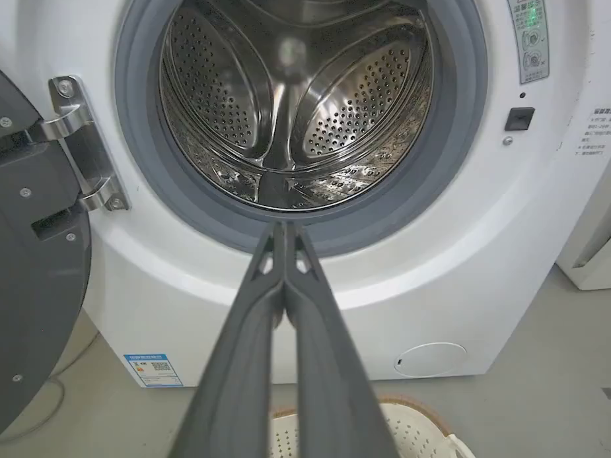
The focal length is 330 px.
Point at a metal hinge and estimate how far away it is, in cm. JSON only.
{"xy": [72, 129], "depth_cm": 28.4}
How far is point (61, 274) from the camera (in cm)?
30.6
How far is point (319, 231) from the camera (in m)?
0.416
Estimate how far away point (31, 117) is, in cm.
25.7
